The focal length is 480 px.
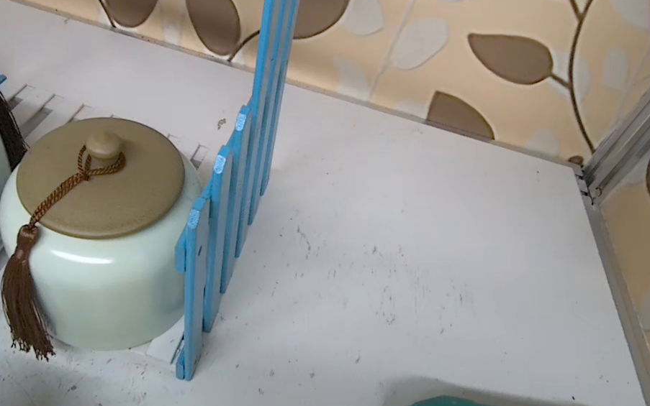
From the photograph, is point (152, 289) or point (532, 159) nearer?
point (152, 289)

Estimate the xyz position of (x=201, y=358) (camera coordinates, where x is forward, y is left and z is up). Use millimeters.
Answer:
(361, 94, -111)

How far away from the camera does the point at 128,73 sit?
0.557 meters

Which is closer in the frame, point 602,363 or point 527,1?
point 602,363

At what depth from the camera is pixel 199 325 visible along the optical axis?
32.6cm

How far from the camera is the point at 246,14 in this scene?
1.905 ft

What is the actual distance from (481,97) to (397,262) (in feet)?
0.895

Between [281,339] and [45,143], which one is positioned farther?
[281,339]

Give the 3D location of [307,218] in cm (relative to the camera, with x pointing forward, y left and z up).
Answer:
(48.1, 1.8, -1.4)

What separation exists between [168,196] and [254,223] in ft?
0.555

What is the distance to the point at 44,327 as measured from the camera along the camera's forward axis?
0.302 meters

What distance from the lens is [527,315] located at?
472 millimetres

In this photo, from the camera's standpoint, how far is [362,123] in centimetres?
60.5

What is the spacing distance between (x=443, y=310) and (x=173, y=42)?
0.447 m

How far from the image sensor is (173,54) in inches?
23.49

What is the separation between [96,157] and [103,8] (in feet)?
1.313

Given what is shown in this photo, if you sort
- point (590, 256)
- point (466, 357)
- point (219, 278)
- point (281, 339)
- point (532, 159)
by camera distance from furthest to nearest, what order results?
point (532, 159) → point (590, 256) → point (466, 357) → point (281, 339) → point (219, 278)

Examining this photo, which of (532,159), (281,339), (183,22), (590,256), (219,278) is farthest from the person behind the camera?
(532,159)

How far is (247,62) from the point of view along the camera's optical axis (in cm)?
62.2

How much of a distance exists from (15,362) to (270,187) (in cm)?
26.3

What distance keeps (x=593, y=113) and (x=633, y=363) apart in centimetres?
29.9

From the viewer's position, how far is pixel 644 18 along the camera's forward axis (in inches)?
22.00

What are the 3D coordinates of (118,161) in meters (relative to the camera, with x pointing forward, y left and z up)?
(0.287, 0.127, 0.024)
